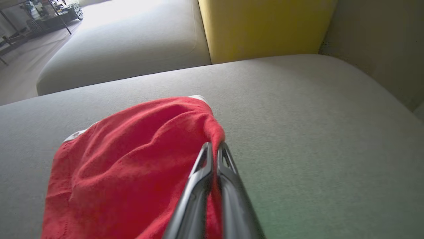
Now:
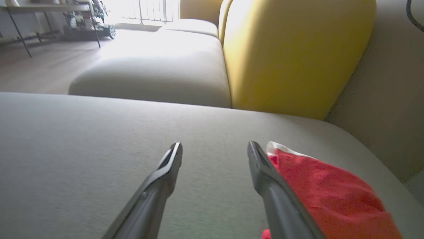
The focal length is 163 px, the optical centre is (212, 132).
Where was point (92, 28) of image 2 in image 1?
[55, 13]
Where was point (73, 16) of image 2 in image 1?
[32, 6]
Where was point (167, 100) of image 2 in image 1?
[137, 74]
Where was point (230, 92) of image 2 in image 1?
[207, 45]
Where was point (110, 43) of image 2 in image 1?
[80, 25]
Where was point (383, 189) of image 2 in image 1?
[381, 123]
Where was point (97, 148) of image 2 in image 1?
[53, 149]
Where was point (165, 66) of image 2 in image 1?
[126, 34]
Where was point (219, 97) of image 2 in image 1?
[193, 54]
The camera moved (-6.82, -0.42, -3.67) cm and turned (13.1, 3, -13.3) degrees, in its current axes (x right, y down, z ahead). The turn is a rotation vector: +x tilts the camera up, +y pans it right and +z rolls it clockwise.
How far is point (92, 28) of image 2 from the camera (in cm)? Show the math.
In image 1: (55, 13)
Lens distortion: too large to triangulate
Depth by eye ≈ 232.9 cm
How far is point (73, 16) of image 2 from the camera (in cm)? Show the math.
In image 1: (32, 6)
Lens distortion: too large to triangulate
Depth by eye ≈ 227.3 cm
